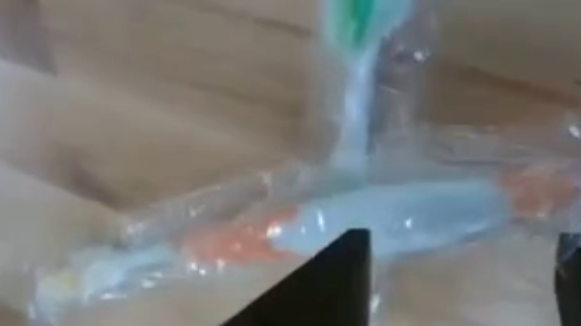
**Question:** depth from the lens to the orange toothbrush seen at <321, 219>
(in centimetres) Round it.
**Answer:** 14 centimeters, roughly.

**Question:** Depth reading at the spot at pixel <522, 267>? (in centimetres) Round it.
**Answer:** Somewhere near 13 centimeters.

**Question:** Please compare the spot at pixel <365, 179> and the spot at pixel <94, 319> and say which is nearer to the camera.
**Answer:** Pretty sure it's the spot at pixel <365, 179>.

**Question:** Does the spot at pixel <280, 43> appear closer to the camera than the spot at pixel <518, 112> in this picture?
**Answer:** no

